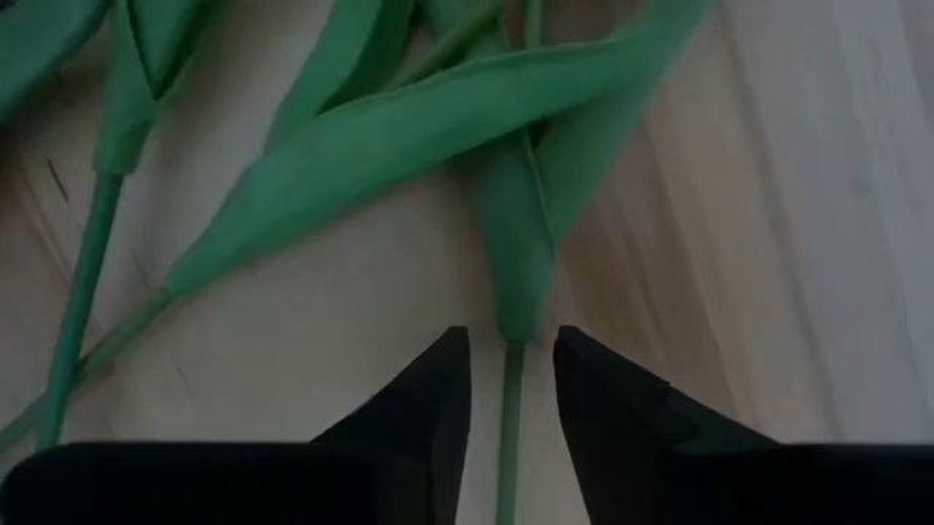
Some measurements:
(1) Suppose the leaf at column 47, row 26 and a cup placed at the exact middle of the image trade positions. Which way does the cup travel, right or left?
Solution: left
(2) Sliding a ruler held flat across the picture from its top edge downward, which of the thin green tulip stem at column 108, row 184 or the leaf at column 47, row 26 does the ruler reach first?
Solution: the leaf
(3) If this photo were turned upside down, which would then appear higher in it: the leaf at column 47, row 26 or the thin green tulip stem at column 108, row 184?
Solution: the thin green tulip stem
